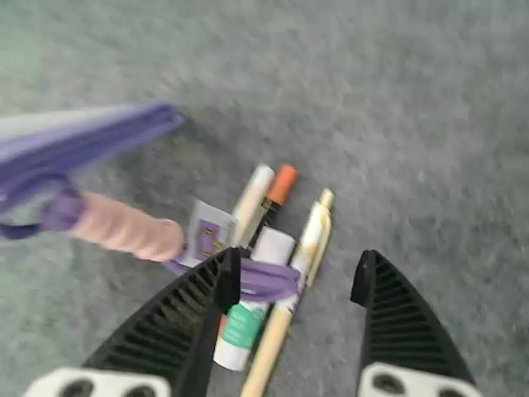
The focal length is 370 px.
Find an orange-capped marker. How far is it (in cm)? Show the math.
Location: (282, 181)
Edge pixels: (245, 250), (292, 166)
Apparent span = √((292 − 245)² + (250 − 166)²) = 96 px
Actual span ≈ 6.0 cm
Depth = focal length × actual span / apparent span = 370 × 6.0 / 96 = 23.1 cm
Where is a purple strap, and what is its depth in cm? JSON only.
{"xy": [264, 276], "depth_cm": 19.2}
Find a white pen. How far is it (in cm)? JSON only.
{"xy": [252, 192], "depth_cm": 23.6}
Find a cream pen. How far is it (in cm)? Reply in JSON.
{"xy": [308, 245], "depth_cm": 21.8}
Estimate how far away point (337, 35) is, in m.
0.269
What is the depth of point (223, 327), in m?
0.212
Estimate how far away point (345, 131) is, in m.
0.246
